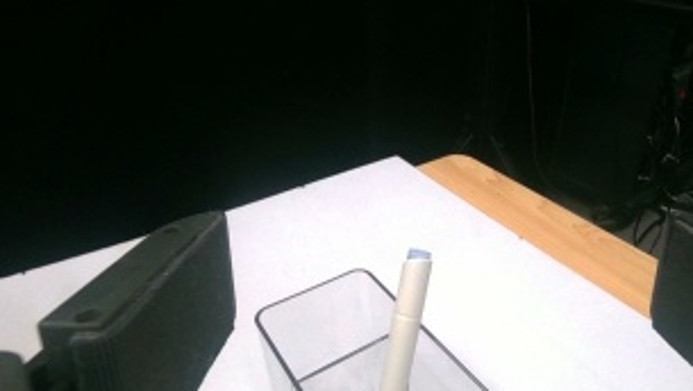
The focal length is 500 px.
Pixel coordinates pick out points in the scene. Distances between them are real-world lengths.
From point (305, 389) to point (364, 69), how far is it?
3.155ft

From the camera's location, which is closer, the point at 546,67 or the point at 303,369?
the point at 303,369

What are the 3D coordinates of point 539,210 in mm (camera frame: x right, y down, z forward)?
(209, 16, 516)

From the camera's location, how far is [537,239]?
0.469 m

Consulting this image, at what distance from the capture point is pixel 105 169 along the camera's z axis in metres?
0.843

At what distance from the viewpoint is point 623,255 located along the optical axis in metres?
0.439

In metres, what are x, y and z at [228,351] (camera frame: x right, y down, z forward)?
(-0.081, 0.109, 0.351)

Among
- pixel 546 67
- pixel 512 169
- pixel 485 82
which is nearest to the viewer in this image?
pixel 485 82

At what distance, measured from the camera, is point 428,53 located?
47.46 inches

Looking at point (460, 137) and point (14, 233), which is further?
point (460, 137)

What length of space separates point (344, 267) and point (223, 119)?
1.950 feet

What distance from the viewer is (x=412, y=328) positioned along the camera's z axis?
21.4cm

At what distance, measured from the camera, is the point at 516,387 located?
309 mm

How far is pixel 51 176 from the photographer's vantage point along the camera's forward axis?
0.799m

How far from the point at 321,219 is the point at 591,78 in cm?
132.5

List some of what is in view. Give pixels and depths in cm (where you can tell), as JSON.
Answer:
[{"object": "pen", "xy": [398, 367], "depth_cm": 21.5}, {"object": "clear holder", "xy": [296, 339]}]

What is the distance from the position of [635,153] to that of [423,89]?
76.9 centimetres

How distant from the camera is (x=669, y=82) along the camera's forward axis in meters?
1.581
